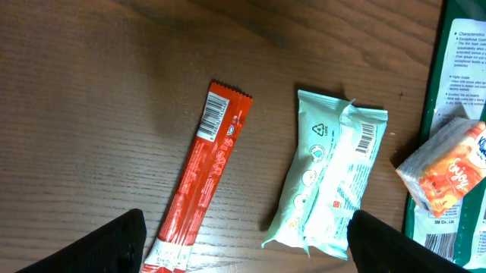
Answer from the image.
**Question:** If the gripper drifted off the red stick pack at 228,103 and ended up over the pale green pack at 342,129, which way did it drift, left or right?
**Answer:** Right.

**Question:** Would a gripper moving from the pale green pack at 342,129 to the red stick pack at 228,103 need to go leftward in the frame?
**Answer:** Yes.

